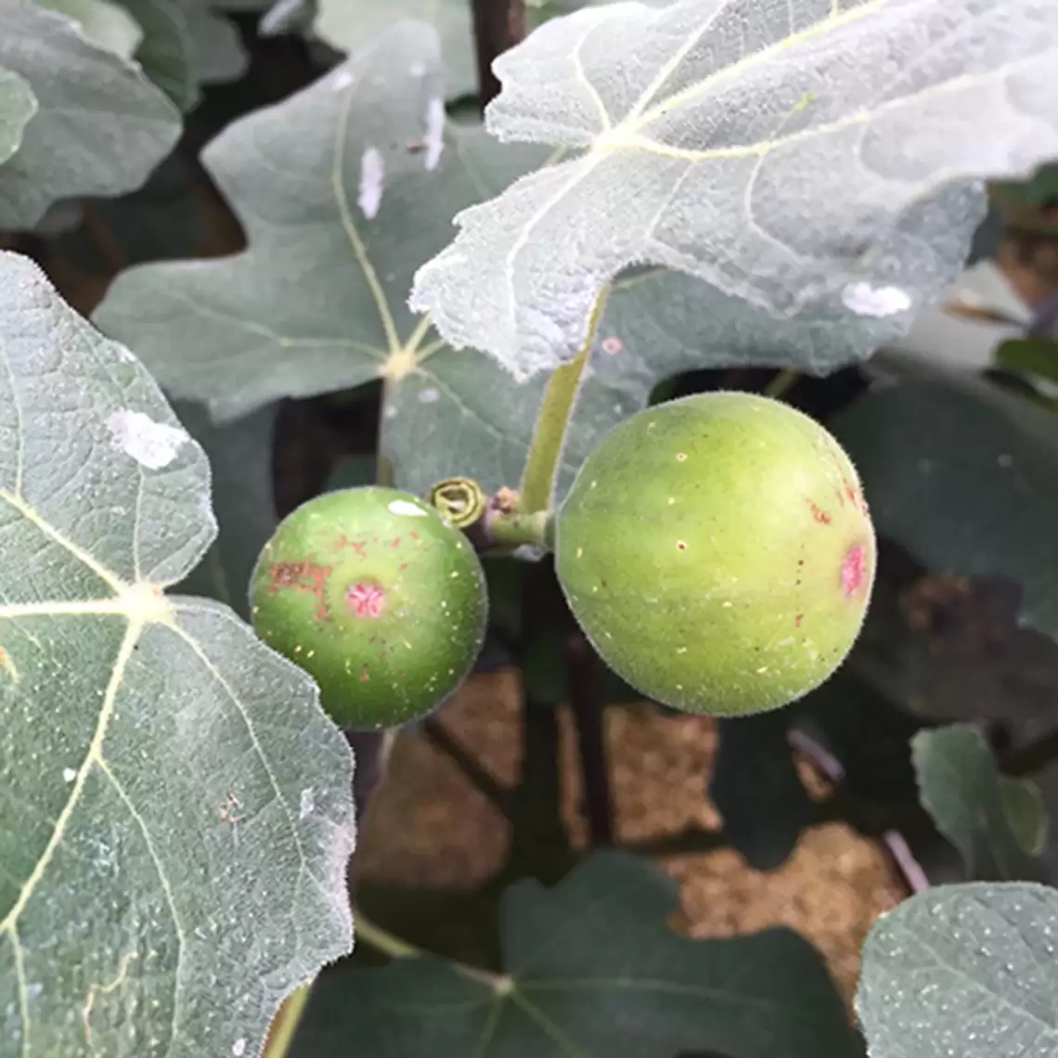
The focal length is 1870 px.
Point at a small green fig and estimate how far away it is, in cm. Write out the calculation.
Pixel: (719, 551)
Opposite edges: (647, 408), (790, 701)
Size in pixels = sqrt((790 - 647)^2 + (701 - 408)^2) = 326 px
Real size: about 4.1 cm
Distance from the camera = focal length * real size / size in pixels = 1870 * 4.1 / 326 = 23.5 cm
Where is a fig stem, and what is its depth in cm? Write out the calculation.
Pixel: (557, 421)
Opposite edges: (527, 510), (603, 288)
Size in pixels = sqrt((603 - 527)^2 + (510 - 288)^2) = 235 px
Real size: about 3.3 cm
Distance from the camera = focal length * real size / size in pixels = 1870 * 3.3 / 235 = 26.3 cm
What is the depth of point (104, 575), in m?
0.24
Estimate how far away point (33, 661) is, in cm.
23.2
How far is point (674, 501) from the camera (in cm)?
23.3
